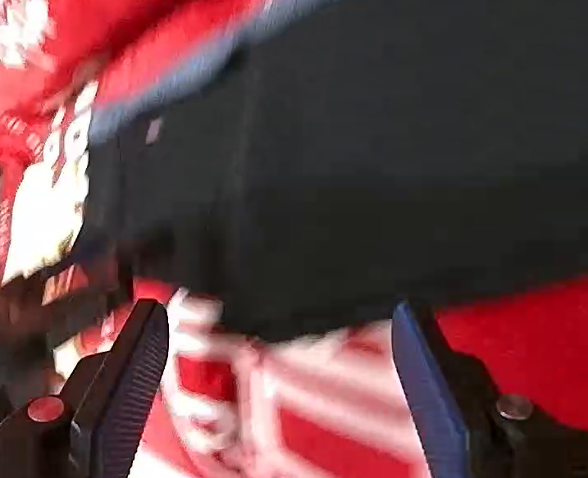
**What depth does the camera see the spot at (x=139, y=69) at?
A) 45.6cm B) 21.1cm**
A

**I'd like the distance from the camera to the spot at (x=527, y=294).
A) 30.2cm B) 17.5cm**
B

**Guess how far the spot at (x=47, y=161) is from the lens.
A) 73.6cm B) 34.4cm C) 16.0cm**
A

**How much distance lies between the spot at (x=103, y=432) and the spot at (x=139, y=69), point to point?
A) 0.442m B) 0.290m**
A

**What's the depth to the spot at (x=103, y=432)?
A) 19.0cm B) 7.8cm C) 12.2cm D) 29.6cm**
B

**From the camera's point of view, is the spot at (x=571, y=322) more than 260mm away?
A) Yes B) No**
B

